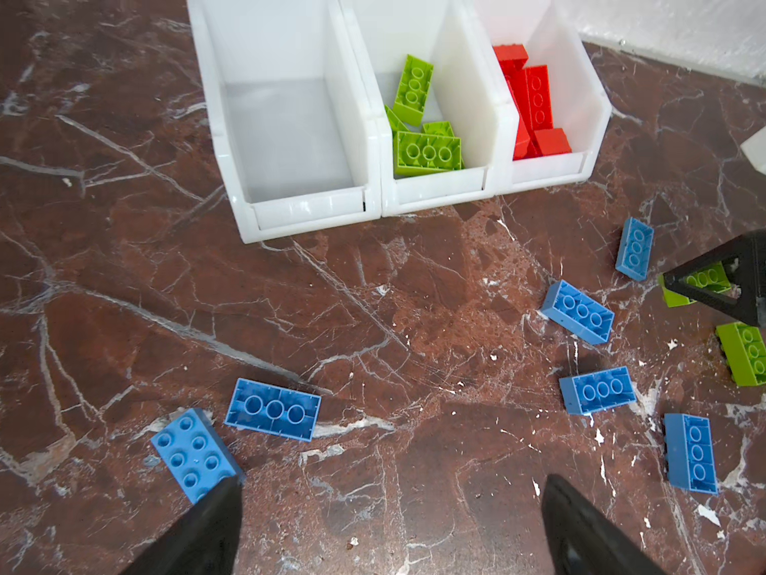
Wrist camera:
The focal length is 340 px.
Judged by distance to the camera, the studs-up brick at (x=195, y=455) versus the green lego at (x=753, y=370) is closer.
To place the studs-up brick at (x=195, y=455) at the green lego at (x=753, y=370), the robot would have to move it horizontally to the right in the image.
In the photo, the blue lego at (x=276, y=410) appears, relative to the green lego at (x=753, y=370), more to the left.
